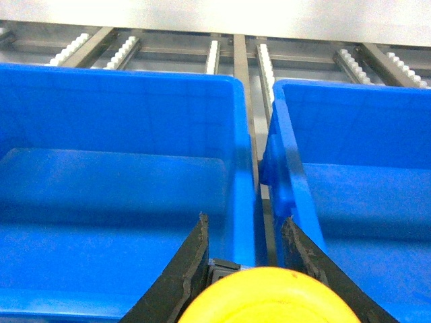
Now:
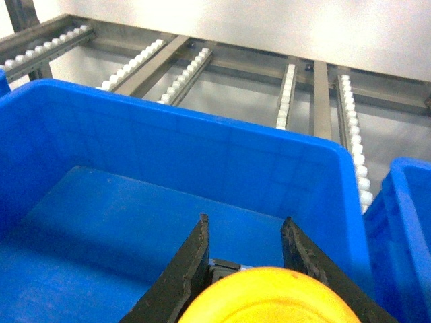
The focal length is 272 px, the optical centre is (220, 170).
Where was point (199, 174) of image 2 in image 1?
[129, 130]
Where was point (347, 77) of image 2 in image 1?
[264, 45]
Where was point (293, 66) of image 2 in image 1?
[216, 42]
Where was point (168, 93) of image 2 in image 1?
hidden
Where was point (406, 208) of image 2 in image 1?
[281, 110]
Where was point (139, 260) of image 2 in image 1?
[86, 210]
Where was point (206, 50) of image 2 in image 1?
[132, 38]
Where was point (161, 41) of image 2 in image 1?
[86, 35]
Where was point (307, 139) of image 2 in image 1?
[207, 77]
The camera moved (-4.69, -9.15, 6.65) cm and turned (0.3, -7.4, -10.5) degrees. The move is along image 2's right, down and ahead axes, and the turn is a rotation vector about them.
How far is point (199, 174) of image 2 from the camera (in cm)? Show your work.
Match in image 1: (129, 130)
Lens distortion: small
Without the rotation = (129, 130) rotated by (-0.3, 7.4, 10.5) degrees = (175, 120)
Parallax in y = 120 - 174 = -54 px
Pixels from centre = 120 - 170 = -50 px
Depth = (focal length · move down - pixels from centre · move ahead) / parallax = (272 · (-9.15) - (-50) · 6.65) / (-54) = (-2488.8 - (-332.5)) / (-54) = -2156.3 / (-54) = 39.9 cm
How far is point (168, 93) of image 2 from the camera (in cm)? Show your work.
Match in image 1: hidden, so can't triangulate
Estimated depth ≈ 69.8 cm
